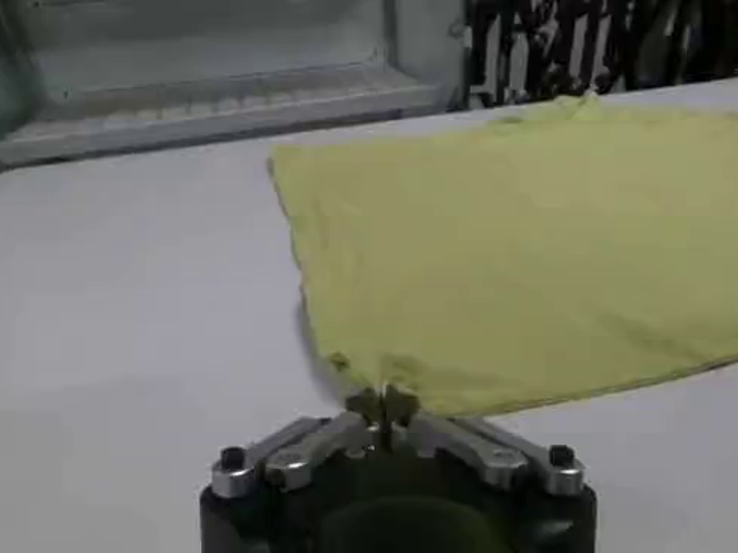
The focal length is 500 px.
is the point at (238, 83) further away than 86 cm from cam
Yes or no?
Yes
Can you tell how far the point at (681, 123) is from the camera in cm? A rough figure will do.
56 cm
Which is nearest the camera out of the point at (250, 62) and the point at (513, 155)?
The point at (513, 155)
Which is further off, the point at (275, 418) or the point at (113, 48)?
The point at (113, 48)
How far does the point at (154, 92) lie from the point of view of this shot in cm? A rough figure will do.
120 cm
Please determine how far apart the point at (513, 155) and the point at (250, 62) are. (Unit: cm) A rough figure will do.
101 cm
